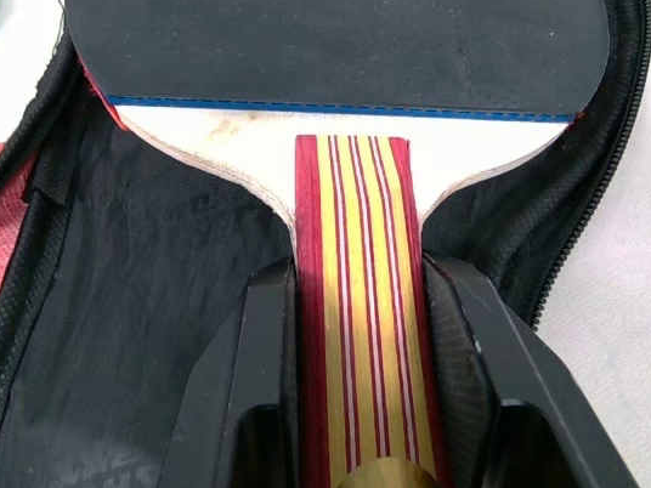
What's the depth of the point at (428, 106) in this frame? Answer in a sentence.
Looking through the camera, the point at (428, 106) is about 11.4 centimeters away.
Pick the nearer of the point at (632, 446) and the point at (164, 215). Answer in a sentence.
In the depth comparison of the point at (632, 446) and the point at (164, 215), the closer one is the point at (632, 446).
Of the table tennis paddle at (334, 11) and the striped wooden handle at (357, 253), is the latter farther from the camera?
no
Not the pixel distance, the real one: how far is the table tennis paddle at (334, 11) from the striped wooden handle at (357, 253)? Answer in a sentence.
Measured point to point, the table tennis paddle at (334, 11) and the striped wooden handle at (357, 253) are 7.1 centimeters apart.
